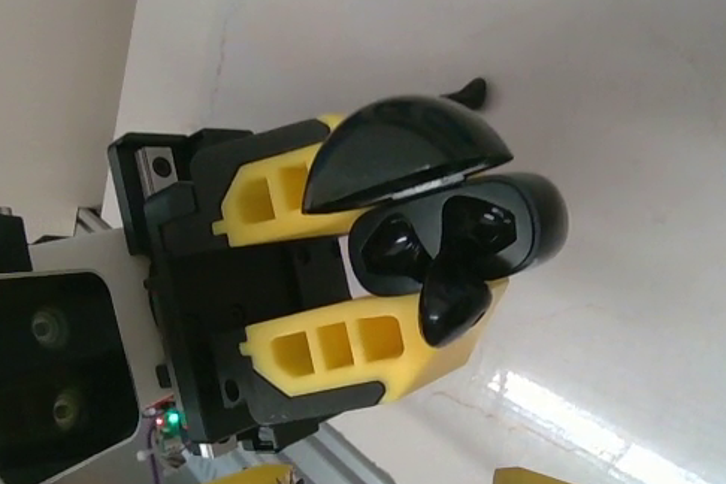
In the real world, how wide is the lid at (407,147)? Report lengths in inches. Roughly 0.7 inches
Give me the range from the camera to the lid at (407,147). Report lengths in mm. Roughly 105 millimetres
